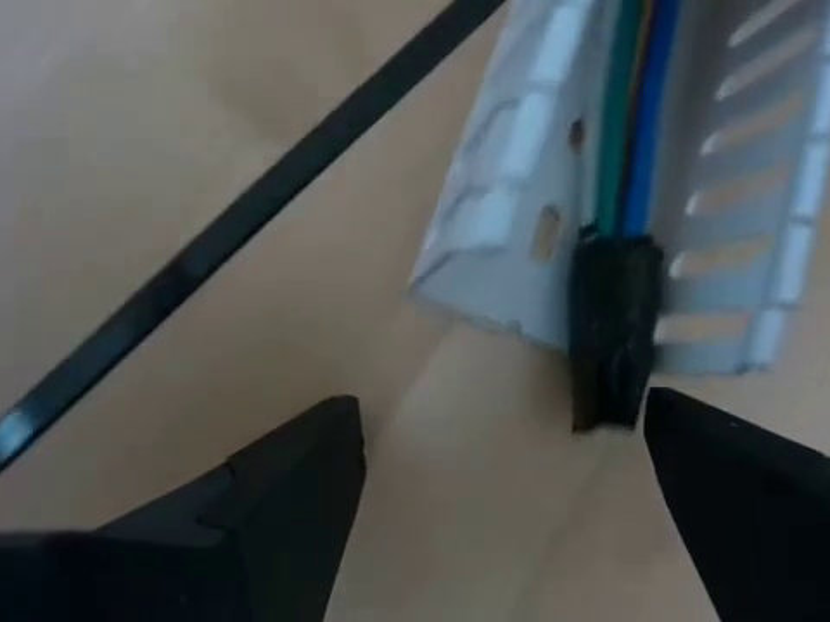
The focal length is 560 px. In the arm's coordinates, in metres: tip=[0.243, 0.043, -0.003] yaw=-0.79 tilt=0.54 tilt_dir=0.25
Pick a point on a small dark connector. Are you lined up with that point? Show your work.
Small dark connector: pixel (616, 261)
Where the gripper would land: (507, 413)
Gap right in the image ≈ 0.016 m
Gap up in the image ≈ 0.029 m
Image right, in the arm's axes = (cos(yaw), sin(yaw)) = (cos(-0.79), sin(-0.79)) = (0.704, -0.710)
Image up, in the arm's axes = (-sin(yaw), cos(yaw)) = (0.710, 0.704)
Move = gap right * image right + gap up * image up = 0.016 * (0.704, -0.710) + 0.029 * (0.710, 0.704) = (0.032, 0.009) m
New position = tip + move = (0.243, 0.043) + (0.032, 0.009) = (0.275, 0.052) m
Length of the move = sqrt(0.032^2 + 0.009^2) = 0.033 m
Lined up (within 0.02 m)? 0.033 >= 0.02, so no
